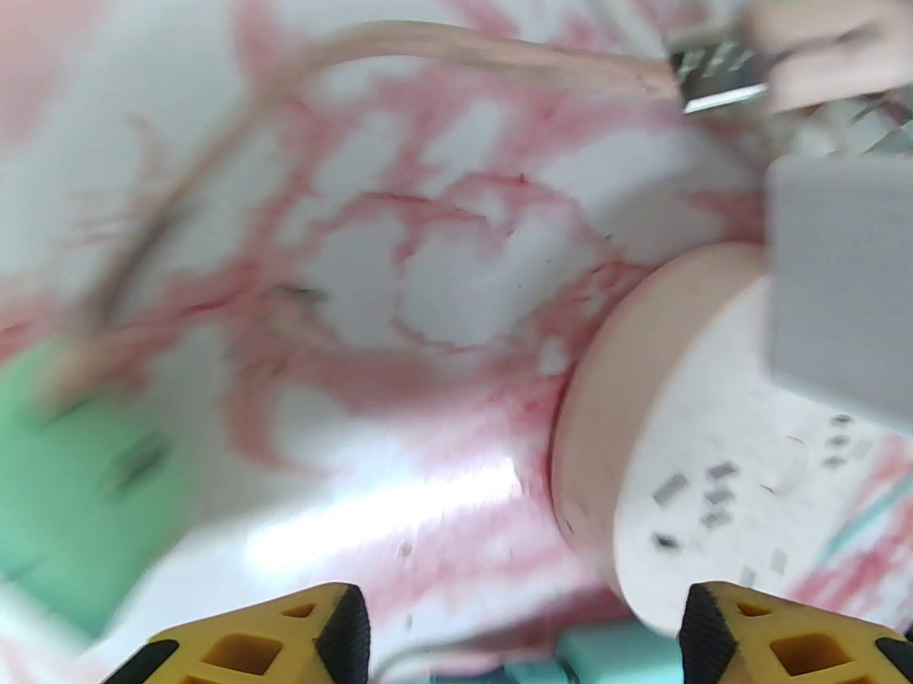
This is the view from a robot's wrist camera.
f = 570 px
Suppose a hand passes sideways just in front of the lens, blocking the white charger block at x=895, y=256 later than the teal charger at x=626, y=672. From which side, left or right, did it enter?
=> Left
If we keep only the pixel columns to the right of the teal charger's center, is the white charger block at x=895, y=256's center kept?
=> Yes
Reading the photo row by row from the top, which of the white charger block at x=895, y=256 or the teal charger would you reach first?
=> The white charger block
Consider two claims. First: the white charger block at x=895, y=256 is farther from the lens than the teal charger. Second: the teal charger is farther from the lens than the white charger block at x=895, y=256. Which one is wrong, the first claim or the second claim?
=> The first claim
